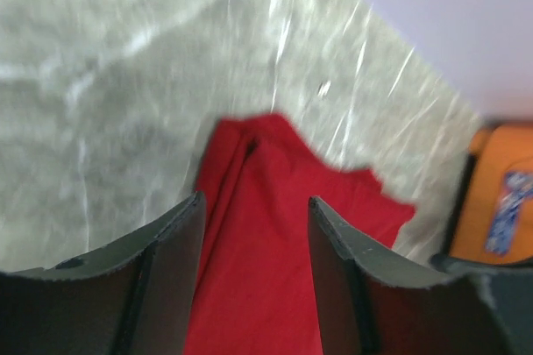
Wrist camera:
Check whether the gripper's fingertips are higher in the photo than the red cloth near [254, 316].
yes
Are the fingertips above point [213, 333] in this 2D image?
yes
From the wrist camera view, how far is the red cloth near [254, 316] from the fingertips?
16.9 cm
